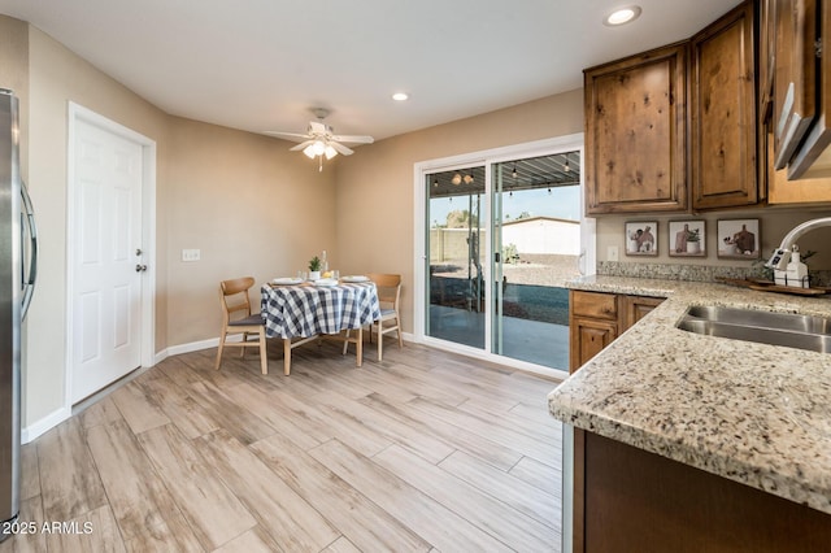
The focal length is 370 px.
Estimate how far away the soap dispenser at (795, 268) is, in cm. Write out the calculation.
Opposite edges: (794, 245), (798, 287)
True size ≈ 22.2 cm
Size in pixels = √((798 - 794)² + (287 - 245)²) = 42 px
Distance from the camera = focal length · true size / size in pixels = 370 · 22.2 / 42 = 195.6 cm
